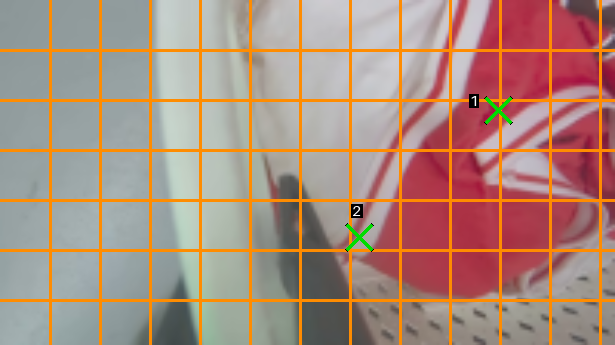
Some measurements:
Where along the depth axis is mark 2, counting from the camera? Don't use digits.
Eight inches.

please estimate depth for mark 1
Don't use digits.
Seven inches.

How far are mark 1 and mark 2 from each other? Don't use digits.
Four inches.

